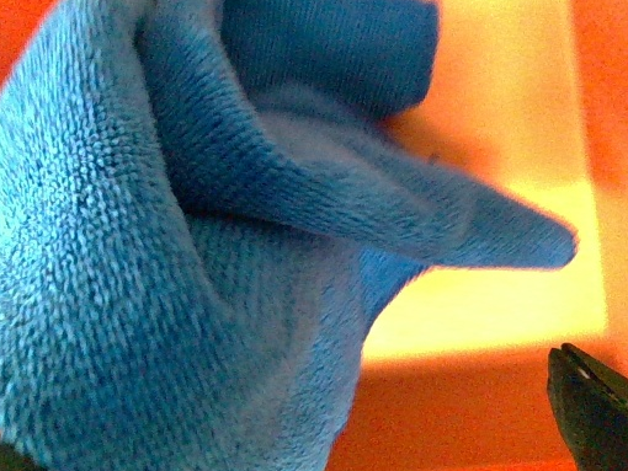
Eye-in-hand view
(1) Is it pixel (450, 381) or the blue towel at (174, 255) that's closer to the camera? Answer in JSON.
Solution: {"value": "blue towel at (174, 255)"}
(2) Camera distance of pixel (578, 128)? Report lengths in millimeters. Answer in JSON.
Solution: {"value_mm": 215}
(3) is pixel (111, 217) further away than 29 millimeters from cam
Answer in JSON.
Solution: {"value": true}
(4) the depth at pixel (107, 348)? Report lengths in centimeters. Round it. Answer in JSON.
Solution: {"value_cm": 6}
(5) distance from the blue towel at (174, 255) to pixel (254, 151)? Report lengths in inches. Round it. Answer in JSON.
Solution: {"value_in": 1}
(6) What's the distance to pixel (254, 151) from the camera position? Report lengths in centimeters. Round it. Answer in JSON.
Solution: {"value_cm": 8}
